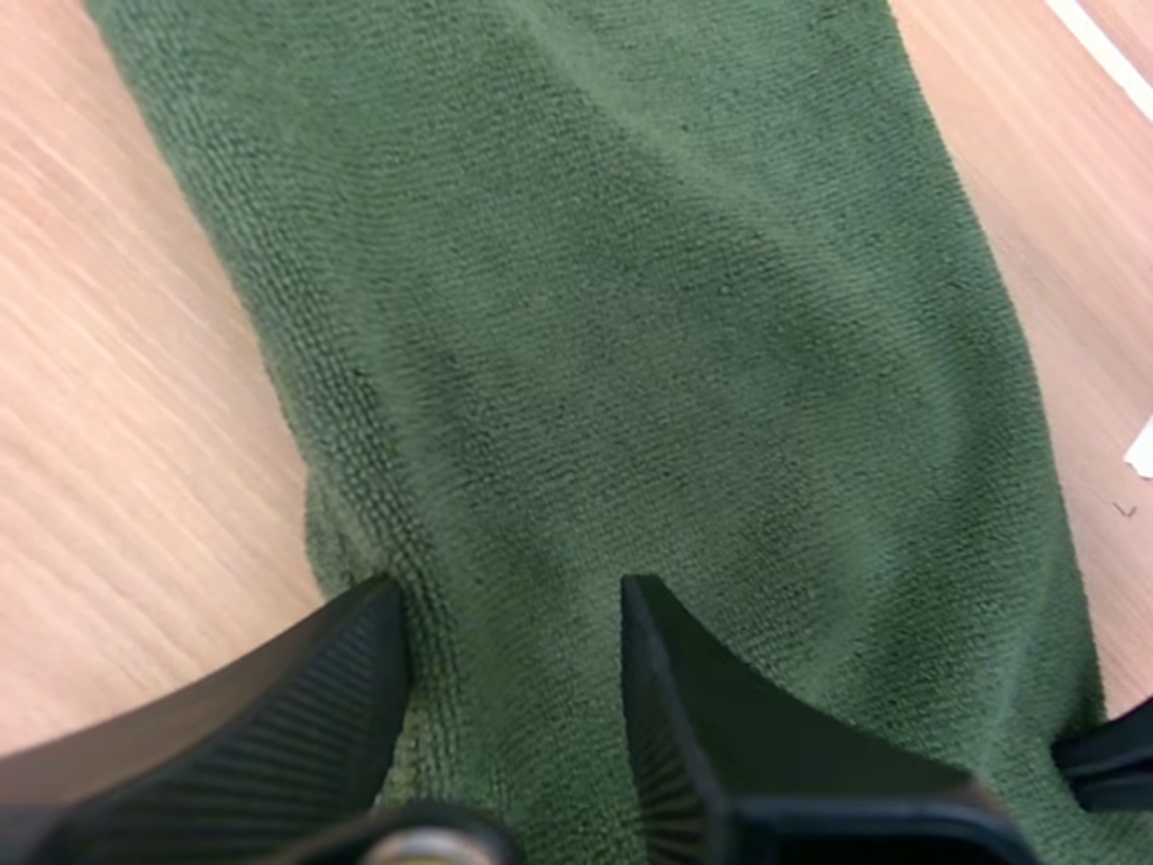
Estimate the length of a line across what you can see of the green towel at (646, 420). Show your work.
True size: about 16.5 cm
Edge pixels: (310, 546), (1001, 288)
Size in the image = sqrt((1001 - 310)^2 + (546 - 288)^2) = 738 px
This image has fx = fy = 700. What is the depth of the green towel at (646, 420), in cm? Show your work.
Depth = focal length * true size / size in the image = 700 * 16.5 / 738 = 15.7 cm
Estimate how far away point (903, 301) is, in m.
0.16
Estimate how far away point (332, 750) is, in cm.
9.1
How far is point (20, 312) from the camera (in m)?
0.14
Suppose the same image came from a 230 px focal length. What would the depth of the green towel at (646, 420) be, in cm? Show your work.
Depth = focal length * true size / size in the image = 230 * 16.5 / 738 = 5.1 cm
